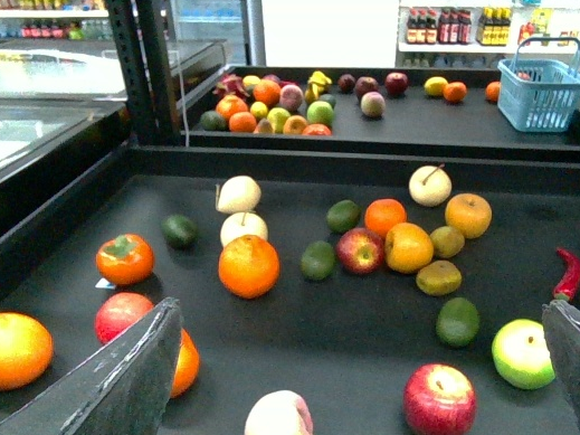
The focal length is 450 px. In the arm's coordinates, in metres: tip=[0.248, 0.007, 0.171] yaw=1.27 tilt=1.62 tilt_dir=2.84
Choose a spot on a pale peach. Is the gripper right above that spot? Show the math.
Pale peach: pixel (279, 429)
Going straight down, the gripper lands: below the image
Gap right in the image ~ -0.064 m
Gap up in the image ~ 0.228 m
Image right, in the arm's axes = (cos(yaw), sin(yaw)) = (cos(1.27), sin(1.27)) = (0.296, 0.955)
Image up, in the arm's axes = (-sin(yaw), cos(yaw)) = (-0.955, 0.296)
Move = gap right * image right + gap up * image up = -0.064 * (0.296, 0.955) + 0.228 * (-0.955, 0.296) = (-0.237, 0.006) m
New position = tip + move = (0.248, 0.007) + (-0.237, 0.006) = (0.011, 0.013) m
Distance to move = sqrt((-0.237)**2 + 0.006**2) = 0.237 m
Lined up (within 0.02 m)? 0.237 >= 0.02, so no
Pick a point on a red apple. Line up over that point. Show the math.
Red apple: pixel (440, 402)
Going straight down, the gripper lands: below the image
Gap right in the image ~ 0.111 m
Gap up in the image ~ 0.264 m
Image right, in the arm's axes = (cos(yaw), sin(yaw)) = (cos(1.27), sin(1.27)) = (0.296, 0.955)
Image up, in the arm's axes = (-sin(yaw), cos(yaw)) = (-0.955, 0.296)
Move = gap right * image right + gap up * image up = 0.111 * (0.296, 0.955) + 0.264 * (-0.955, 0.296) = (-0.219, 0.184) m
New position = tip + move = (0.248, 0.007) + (-0.219, 0.184) = (0.029, 0.191) m
Distance to move = sqrt((-0.219)**2 + 0.184**2) = 0.286 m
Lined up to begin with (within 0.02 m)? 0.286 >= 0.02, so no
